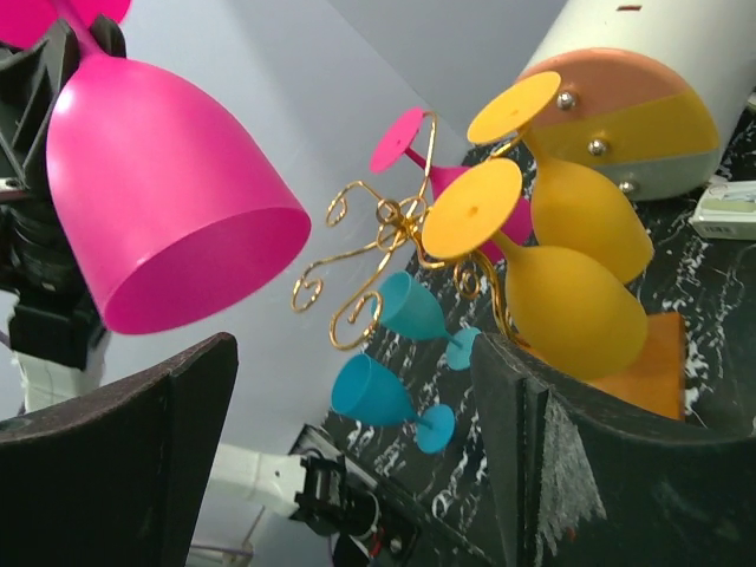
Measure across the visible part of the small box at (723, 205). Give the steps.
Physical size ≈ 6.4 cm
Endpoints: (721, 237), (725, 179)
Size in pixels = √((725 − 721)² + (237 − 179)²) = 58 px
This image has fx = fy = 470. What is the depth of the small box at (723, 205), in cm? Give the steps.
Depth = focal length × physical size ÷ size in pixels = 470 × 6.4 ÷ 58 = 51.9 cm
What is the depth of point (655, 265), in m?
0.56
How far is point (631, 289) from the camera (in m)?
0.56
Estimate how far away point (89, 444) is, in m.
0.07
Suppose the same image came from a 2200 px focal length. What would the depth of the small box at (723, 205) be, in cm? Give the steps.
Depth = focal length × physical size ÷ size in pixels = 2200 × 6.4 ÷ 58 = 242.8 cm
